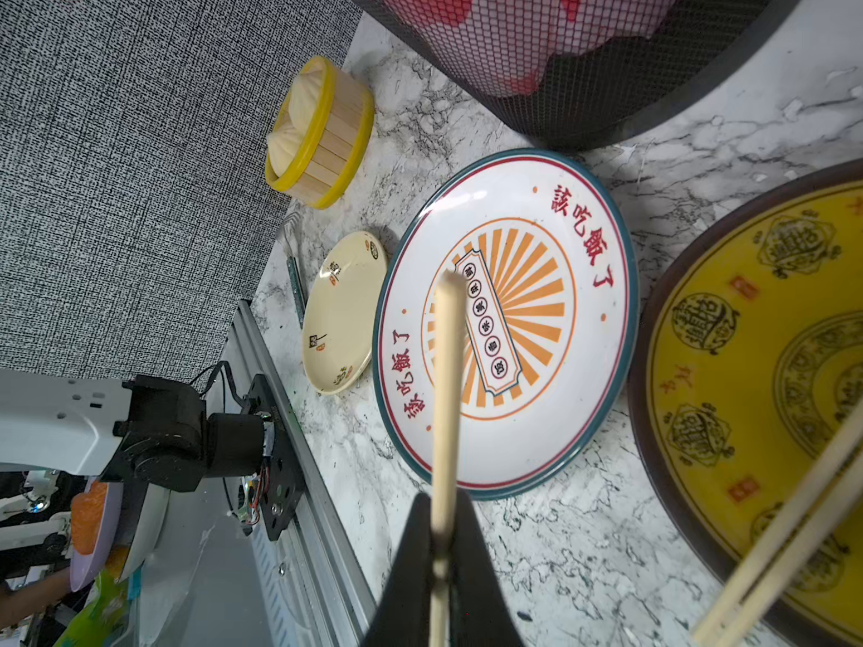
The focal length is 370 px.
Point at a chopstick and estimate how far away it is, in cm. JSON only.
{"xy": [710, 627], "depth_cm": 12.4}
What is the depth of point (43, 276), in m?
0.529
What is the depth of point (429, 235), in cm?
29.6
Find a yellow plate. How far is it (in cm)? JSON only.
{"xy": [339, 316], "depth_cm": 39.6}
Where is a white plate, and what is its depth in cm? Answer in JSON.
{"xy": [521, 223], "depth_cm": 24.4}
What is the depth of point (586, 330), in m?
0.192
